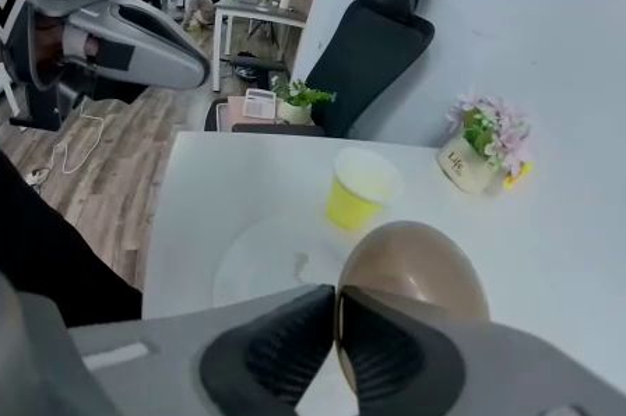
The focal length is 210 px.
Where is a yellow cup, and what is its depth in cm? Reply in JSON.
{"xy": [364, 182], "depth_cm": 20.5}
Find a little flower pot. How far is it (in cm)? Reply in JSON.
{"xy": [460, 164], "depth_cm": 38.6}
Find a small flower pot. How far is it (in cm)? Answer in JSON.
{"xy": [292, 115], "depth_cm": 74.6}
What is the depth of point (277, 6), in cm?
171.1
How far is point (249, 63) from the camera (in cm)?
80.6
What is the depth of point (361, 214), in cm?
21.7
